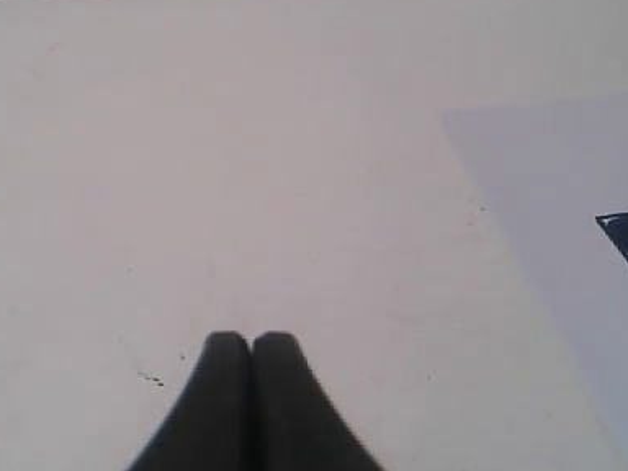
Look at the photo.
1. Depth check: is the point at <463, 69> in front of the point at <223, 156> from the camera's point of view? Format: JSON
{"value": false}
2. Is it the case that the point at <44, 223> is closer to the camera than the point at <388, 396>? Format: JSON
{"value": false}
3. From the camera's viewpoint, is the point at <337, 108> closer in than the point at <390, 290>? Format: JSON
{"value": false}
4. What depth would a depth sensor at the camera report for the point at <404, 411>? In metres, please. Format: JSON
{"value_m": 0.319}
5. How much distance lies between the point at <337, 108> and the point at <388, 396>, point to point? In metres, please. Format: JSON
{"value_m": 0.230}
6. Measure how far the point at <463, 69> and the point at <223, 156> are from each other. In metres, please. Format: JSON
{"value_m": 0.183}
